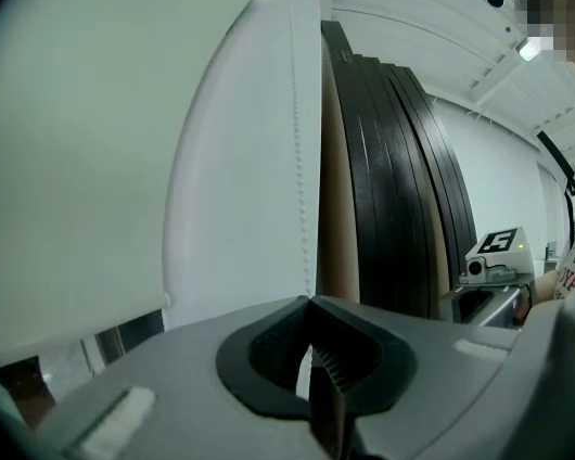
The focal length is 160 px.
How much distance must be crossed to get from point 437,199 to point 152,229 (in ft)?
1.99

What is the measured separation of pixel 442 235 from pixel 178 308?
58.4 cm

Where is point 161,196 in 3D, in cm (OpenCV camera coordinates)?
(-20.7, -5.0, 23.2)

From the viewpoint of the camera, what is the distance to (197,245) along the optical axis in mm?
240

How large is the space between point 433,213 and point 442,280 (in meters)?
0.18

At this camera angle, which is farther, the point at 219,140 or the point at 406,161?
the point at 406,161

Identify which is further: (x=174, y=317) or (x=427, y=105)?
(x=427, y=105)

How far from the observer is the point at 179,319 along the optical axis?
238mm

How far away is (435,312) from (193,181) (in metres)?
0.61

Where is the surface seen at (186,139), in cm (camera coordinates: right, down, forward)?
(-18.4, -15.7, 24.6)

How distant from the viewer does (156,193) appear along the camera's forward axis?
0.23 metres

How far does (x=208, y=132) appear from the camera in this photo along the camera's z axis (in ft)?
0.80

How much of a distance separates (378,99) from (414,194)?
0.30 meters

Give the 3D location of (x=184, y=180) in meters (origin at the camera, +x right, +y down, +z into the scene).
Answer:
(-0.171, -0.079, 0.244)

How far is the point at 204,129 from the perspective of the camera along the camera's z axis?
245mm

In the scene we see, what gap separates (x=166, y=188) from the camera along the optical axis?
23.8cm

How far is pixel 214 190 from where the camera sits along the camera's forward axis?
0.24m

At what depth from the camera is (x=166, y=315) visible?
23.9 centimetres

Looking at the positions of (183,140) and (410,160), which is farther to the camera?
(410,160)

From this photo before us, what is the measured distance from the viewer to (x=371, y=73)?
1.160 feet

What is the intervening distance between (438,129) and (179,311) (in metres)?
0.77
